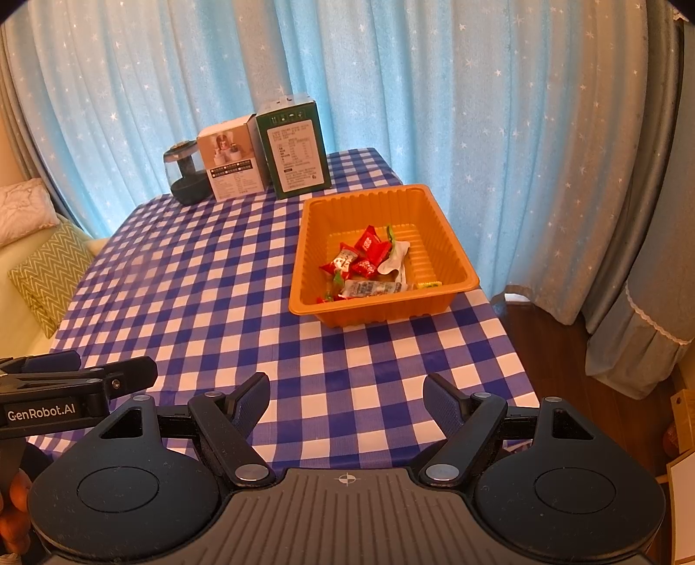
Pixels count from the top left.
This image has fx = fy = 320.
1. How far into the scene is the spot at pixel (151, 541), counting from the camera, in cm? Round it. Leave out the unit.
3
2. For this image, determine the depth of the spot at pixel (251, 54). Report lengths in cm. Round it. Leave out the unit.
67
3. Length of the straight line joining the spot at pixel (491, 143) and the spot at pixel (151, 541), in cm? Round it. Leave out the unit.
104
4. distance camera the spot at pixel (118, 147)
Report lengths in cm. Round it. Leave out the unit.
95
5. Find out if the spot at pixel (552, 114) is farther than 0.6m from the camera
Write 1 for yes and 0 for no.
1
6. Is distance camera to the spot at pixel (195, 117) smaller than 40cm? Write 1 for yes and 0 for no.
0
